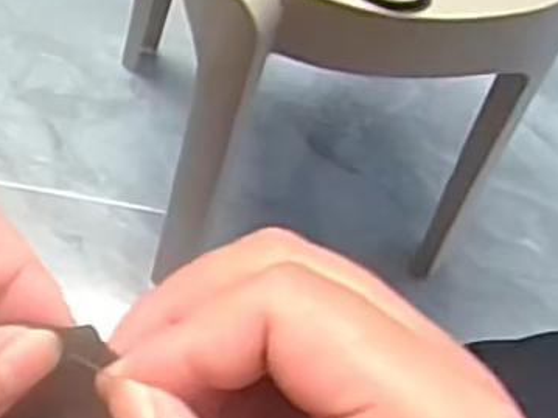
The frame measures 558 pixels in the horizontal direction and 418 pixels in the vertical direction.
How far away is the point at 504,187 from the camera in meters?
1.114

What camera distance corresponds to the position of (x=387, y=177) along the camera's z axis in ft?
3.607

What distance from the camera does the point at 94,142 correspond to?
103.1 cm

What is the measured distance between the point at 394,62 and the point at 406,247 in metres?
0.450

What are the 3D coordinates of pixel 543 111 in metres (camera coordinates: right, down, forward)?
(0.305, -0.115, 1.172)

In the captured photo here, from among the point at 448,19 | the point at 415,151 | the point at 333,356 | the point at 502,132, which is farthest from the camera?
the point at 415,151

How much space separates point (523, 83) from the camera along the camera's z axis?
2.408 feet

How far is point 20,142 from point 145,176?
140mm

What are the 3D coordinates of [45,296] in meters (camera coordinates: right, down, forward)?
(-0.048, 0.018, 0.198)

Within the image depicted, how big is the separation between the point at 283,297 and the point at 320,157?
991mm

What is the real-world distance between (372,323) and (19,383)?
0.229 feet

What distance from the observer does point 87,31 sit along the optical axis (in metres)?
1.086

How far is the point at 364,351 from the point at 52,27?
3.166 ft

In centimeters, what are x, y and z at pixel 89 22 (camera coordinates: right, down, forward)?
(-21.7, -21.4, 109.0)

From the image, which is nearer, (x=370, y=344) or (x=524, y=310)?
(x=370, y=344)

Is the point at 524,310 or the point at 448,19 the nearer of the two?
the point at 448,19

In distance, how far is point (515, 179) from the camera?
1.108m

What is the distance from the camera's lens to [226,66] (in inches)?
25.03

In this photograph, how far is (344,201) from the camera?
115.9 centimetres

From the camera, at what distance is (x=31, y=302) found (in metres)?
0.197

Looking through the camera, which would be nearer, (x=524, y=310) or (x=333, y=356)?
(x=333, y=356)

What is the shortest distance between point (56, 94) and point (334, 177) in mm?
343

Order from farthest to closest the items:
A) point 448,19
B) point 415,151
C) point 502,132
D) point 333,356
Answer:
point 415,151
point 502,132
point 448,19
point 333,356
